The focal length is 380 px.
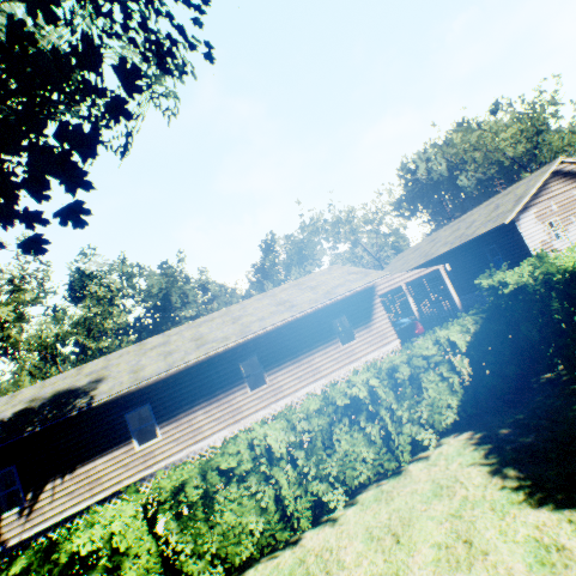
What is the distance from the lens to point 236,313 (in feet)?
72.7

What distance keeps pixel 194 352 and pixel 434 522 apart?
13.1m

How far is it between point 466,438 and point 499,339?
270 cm

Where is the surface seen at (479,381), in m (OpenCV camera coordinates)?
(5.05, 2.42, 9.84)

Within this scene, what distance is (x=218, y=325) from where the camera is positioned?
20952 mm

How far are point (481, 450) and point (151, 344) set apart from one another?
17831mm

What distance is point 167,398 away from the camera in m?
17.8

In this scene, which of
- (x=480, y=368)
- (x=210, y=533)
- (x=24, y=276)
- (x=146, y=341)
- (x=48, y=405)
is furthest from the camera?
(x=24, y=276)

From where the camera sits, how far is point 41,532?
1631 cm

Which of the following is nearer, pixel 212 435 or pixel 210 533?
pixel 210 533

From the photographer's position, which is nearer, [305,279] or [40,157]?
[40,157]

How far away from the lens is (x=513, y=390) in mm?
9301

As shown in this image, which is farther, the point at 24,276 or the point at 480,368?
the point at 24,276

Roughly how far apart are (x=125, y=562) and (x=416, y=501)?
5.29 meters

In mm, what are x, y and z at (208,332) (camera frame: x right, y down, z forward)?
(-3899, 2170, 20240)

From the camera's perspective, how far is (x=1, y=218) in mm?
8223

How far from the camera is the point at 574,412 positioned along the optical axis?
751 cm

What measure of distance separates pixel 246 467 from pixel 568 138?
8669 centimetres

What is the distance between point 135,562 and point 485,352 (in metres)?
8.83

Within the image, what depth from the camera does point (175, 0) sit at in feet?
21.6

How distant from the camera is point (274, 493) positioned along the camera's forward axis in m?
8.20

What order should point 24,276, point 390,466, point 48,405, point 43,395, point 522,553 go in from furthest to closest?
point 24,276 → point 43,395 → point 48,405 → point 390,466 → point 522,553

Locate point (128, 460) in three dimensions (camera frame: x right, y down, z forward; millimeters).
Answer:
(-6422, 6998, 17164)
